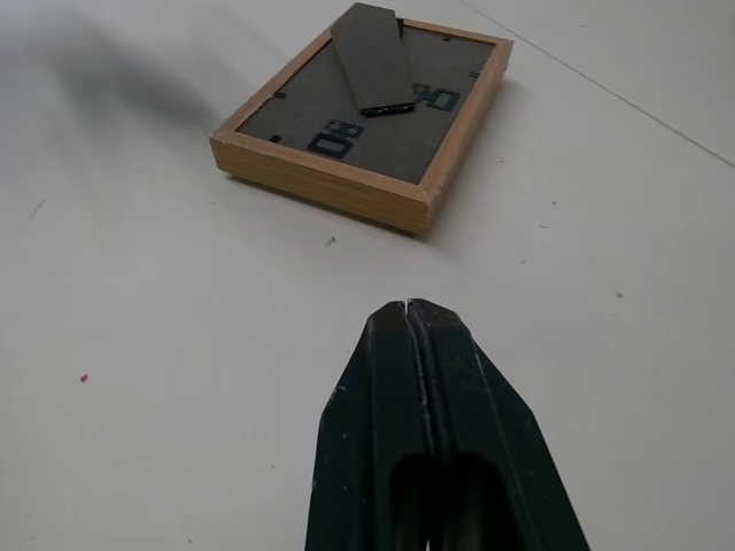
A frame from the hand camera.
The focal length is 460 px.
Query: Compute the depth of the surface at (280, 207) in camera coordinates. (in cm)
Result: The surface at (280, 207) sits about 22.6 centimeters away.
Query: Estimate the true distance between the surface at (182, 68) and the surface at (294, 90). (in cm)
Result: ~10.9 centimeters
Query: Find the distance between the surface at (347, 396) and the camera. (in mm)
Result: Close to 68 millimeters.
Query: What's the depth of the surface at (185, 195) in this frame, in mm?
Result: It's about 230 millimeters away.
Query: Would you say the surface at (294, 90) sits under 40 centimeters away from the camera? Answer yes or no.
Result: yes
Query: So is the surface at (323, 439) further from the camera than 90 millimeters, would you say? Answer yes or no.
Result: no
